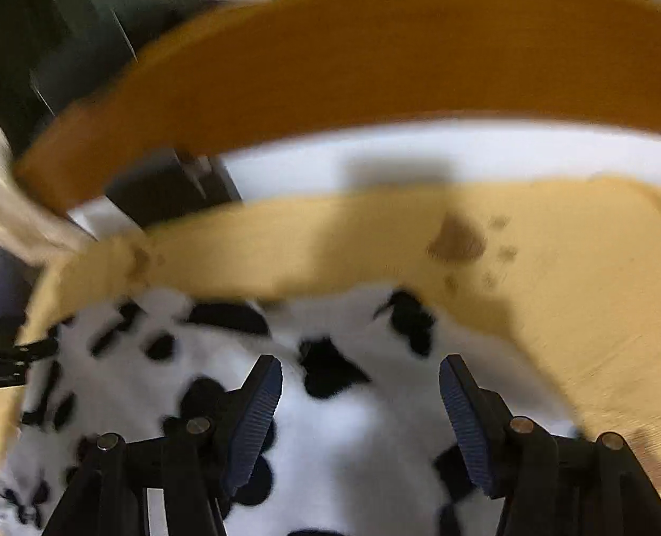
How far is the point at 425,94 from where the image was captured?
0.191m

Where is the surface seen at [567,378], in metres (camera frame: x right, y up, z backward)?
(0.112, -0.054, -0.119)

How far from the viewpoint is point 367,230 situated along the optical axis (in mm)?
213

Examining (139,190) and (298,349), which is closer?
(298,349)

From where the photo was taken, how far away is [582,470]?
0.169 feet

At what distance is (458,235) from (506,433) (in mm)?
141

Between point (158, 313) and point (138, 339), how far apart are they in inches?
0.97

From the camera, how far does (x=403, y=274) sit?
18.5cm

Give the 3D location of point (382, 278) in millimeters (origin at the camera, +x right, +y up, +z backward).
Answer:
(30, -6, -188)

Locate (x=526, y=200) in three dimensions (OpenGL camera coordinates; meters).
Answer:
(0.132, 0.046, -0.187)

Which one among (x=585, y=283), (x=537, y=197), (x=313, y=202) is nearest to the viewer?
(x=585, y=283)

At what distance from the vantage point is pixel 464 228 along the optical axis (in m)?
0.190

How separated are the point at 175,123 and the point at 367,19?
0.180 meters

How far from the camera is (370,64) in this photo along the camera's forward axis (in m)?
0.183

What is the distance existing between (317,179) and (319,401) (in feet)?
0.623

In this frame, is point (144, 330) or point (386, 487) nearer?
point (386, 487)

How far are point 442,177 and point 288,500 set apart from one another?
24.1 cm

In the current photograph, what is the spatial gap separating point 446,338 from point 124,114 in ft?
1.032

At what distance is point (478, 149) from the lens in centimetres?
21.7

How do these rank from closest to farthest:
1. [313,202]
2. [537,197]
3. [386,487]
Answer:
[386,487] < [537,197] < [313,202]

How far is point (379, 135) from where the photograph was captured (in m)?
0.229

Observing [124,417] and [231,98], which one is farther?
[231,98]

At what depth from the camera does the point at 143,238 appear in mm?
299
